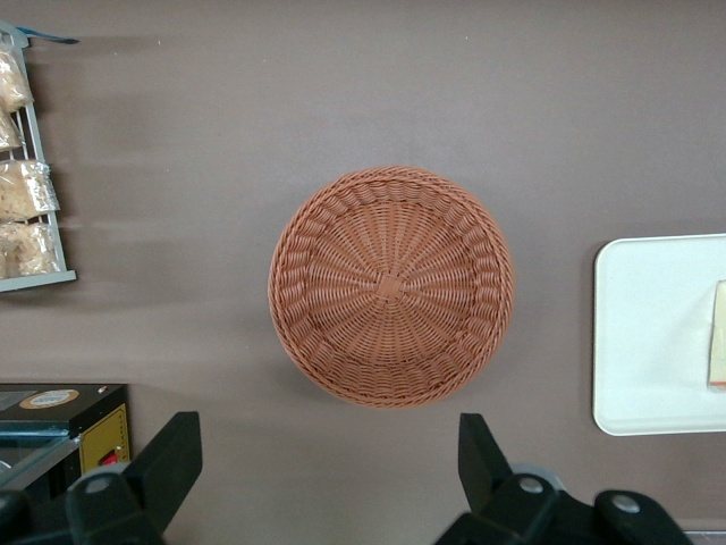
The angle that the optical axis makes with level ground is 83°.
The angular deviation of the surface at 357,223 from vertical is 87°.
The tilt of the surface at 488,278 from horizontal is 58°.
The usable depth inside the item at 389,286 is 0.05 metres.
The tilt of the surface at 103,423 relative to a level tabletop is 88°.
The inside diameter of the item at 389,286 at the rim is 0.27 metres.
